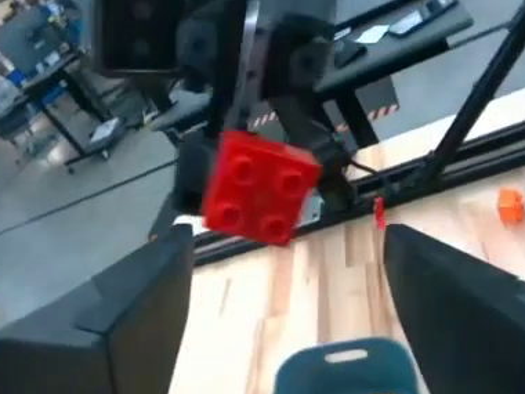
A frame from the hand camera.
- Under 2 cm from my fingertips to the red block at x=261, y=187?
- no
